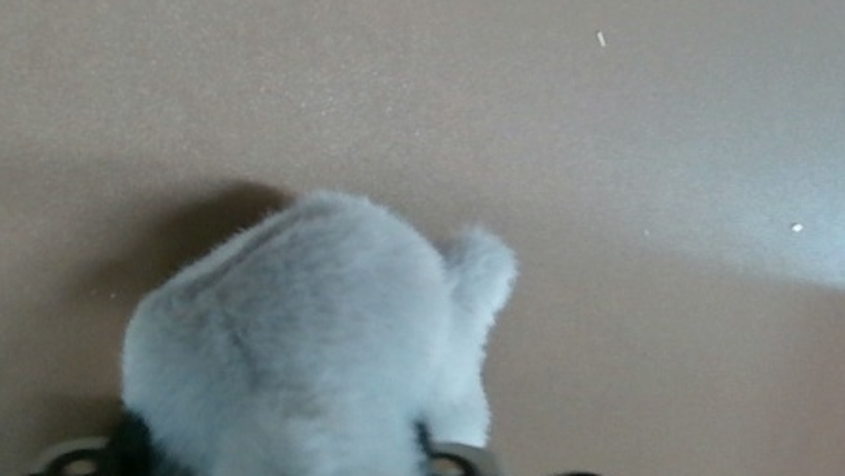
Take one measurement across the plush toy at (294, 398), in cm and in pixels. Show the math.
Physical size: about 6.9 cm
Opposite edges: (124, 398), (484, 398)
Size in pixels = 484 - 124 = 360 px
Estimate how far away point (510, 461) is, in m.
0.224
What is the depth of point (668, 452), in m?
0.260
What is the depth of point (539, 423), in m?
0.228
